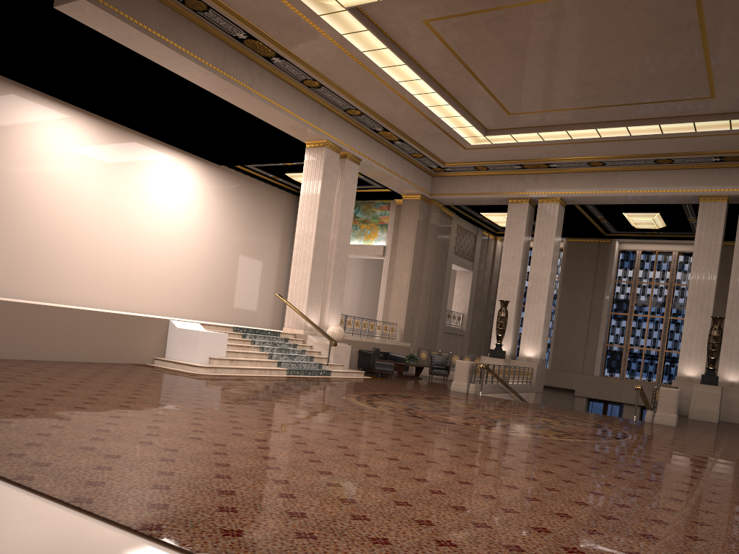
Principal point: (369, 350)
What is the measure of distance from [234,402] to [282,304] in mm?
17126

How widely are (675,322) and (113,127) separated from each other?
21431 millimetres

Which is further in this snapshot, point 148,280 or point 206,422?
point 148,280

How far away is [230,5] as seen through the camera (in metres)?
12.6

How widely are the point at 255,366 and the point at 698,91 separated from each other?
11609mm

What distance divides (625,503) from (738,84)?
40.5ft

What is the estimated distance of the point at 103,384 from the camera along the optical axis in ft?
29.0

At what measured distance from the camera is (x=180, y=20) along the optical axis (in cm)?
1286

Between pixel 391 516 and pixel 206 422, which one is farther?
pixel 206 422

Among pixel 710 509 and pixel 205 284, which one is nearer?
pixel 710 509

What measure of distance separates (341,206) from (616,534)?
50.8 ft

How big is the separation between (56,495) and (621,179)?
63.9 feet

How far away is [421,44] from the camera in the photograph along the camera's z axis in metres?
13.5

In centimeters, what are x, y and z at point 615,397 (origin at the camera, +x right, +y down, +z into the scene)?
(984, 188, 2539)

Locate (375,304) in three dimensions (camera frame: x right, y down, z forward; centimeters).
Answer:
(30, -228, 3153)

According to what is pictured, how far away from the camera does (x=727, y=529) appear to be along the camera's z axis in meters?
4.72

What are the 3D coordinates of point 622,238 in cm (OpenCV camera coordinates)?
(1024, -452, 2575)

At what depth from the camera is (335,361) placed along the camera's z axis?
17144 millimetres

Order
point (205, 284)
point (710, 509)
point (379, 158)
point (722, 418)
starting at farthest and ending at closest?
point (205, 284) → point (379, 158) → point (722, 418) → point (710, 509)

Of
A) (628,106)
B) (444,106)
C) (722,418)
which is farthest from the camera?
(722,418)

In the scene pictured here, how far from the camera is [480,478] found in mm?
5471

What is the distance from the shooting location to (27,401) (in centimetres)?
659

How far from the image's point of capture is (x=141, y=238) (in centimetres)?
1949
